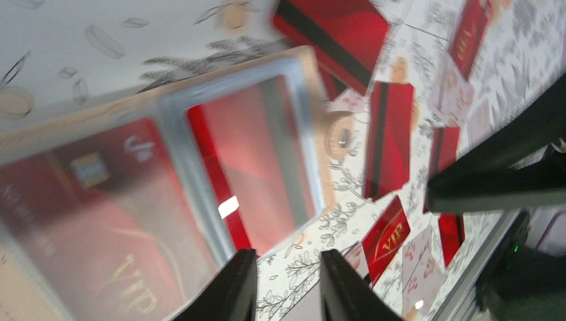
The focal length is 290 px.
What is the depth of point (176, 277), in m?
0.13
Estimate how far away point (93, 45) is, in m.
0.10
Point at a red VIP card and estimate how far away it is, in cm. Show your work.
Position in the image: (388, 150)
Edges: (385, 194), (393, 83)
Span in pixels = √((393 − 385)² + (194 − 83)²) = 111 px
Real span ≈ 8.6 cm
Depth = focal length × real span / span in pixels = 290 × 8.6 / 111 = 22.5 cm
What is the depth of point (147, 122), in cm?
11.1
